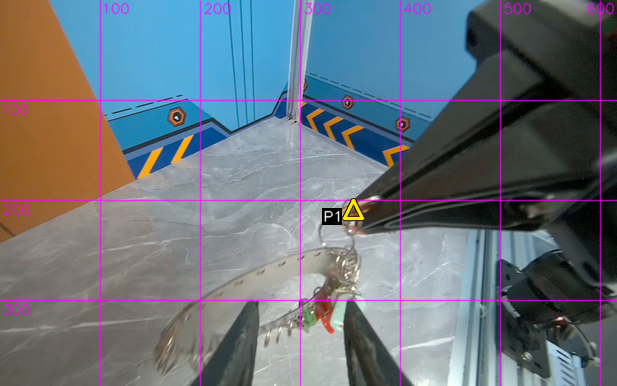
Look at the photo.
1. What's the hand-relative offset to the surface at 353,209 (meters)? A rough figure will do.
It needs 0.03 m right, 0.03 m up and 0.03 m forward.
